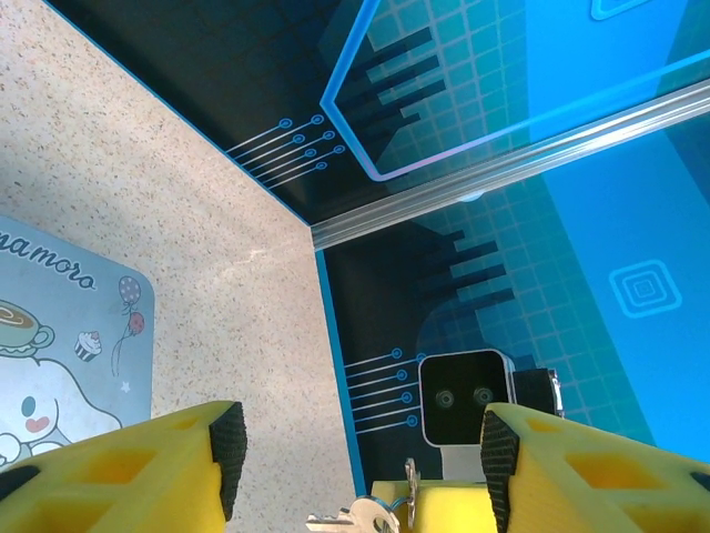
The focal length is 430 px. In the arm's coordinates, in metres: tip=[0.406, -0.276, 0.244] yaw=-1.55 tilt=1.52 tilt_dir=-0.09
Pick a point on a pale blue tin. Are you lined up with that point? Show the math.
Pale blue tin: pixel (67, 322)
Where the gripper would land if lowered straight down: left of the image
Error right in the image ≈ -0.004 m
Error up in the image ≈ 0.096 m
Image right, in the arm's axes = (cos(yaw), sin(yaw)) = (cos(-1.55), sin(-1.55)) = (0.021, -1.000)
Image up, in the arm's axes = (-sin(yaw), cos(yaw)) = (1.000, 0.021)
Move = error right · image right + error up · image up = -0.004 · (0.021, -1.000) + 0.096 · (1.000, 0.021) = (0.096, 0.006) m
New position = tip + move = (0.406, -0.276) + (0.096, 0.006) = (0.502, -0.270) m
Distance to move = √(0.096² + 0.006²) = 0.096 m
Lined up (within 0.02 m)? 0.096 ≥ 0.02, so no
